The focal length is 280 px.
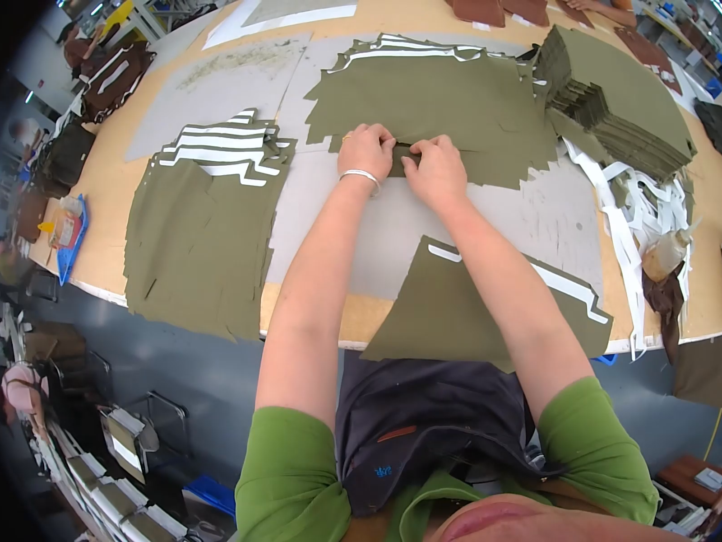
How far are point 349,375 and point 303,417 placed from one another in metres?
0.346

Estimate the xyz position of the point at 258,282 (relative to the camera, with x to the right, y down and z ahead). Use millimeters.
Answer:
(-159, 17, 410)

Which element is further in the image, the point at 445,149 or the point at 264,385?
the point at 445,149

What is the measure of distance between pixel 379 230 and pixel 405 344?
16.7cm

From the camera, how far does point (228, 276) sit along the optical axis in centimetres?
41.5

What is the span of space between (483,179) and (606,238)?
0.250m

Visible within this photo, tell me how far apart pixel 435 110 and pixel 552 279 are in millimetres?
340

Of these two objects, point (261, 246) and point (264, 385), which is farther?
point (261, 246)

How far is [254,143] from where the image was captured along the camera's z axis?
444mm

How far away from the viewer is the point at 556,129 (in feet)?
1.167

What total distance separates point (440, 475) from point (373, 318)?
0.225 metres

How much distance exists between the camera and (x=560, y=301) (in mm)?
330

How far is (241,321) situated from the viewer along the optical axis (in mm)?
405

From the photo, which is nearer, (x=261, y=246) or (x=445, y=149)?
(x=445, y=149)

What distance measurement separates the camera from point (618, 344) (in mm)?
296

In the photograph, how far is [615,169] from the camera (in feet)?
1.026

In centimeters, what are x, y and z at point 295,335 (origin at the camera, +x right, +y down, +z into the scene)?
(-6.0, 5.8, 24.1)

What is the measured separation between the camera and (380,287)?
1.260ft

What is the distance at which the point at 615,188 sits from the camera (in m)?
0.318

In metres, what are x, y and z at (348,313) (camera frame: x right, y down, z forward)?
(-0.018, 0.059, 0.386)

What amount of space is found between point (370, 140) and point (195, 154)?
361mm
